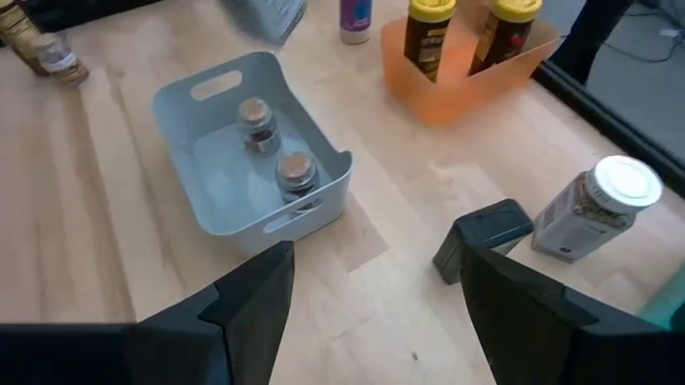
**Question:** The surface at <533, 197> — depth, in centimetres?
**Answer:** 36.7 cm

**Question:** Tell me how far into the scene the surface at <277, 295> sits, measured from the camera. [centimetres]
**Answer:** 8.7 cm

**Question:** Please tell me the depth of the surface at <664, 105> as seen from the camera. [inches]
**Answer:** 61.5 in

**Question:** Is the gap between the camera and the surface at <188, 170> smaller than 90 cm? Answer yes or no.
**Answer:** yes

